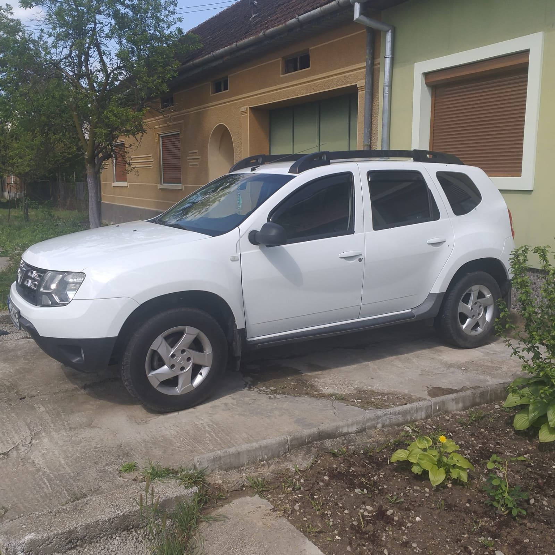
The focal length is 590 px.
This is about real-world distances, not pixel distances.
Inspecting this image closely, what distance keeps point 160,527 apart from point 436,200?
3830 mm

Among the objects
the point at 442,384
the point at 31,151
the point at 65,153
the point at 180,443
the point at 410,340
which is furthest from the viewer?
the point at 65,153

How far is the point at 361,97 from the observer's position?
9.37 metres

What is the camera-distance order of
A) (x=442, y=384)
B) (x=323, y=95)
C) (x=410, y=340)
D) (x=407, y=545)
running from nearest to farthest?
(x=407, y=545)
(x=442, y=384)
(x=410, y=340)
(x=323, y=95)

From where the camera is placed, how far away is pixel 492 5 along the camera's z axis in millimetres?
7301

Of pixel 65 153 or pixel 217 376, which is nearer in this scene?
pixel 217 376

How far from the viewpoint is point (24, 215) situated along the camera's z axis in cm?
2103

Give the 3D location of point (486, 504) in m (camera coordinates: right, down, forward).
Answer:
(1.11, 1.21, 3.13)

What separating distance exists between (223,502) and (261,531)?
35cm

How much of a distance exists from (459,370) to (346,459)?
6.70 feet

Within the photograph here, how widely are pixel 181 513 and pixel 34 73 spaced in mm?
11164

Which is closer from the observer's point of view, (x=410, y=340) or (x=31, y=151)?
(x=410, y=340)

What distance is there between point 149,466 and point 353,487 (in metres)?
1.21

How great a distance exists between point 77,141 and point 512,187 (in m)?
11.0

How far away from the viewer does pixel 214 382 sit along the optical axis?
440 cm

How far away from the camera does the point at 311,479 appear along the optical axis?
338cm

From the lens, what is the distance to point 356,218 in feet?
16.3

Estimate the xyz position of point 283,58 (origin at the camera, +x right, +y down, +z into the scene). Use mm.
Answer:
(104, -4094, 11008)

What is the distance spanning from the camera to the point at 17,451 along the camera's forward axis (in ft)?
12.3

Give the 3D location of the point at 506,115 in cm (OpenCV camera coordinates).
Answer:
(292, -207, 750)

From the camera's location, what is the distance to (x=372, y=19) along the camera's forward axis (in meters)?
8.59

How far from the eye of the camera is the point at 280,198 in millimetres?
4672

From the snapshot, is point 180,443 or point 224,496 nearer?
point 224,496
